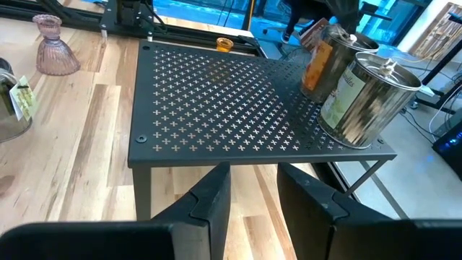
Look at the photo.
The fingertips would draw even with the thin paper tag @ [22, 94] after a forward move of 20 centimeters.
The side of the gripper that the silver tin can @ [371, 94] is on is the right.
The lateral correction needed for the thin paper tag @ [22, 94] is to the left.
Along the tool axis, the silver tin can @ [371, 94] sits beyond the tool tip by 15 centimeters.
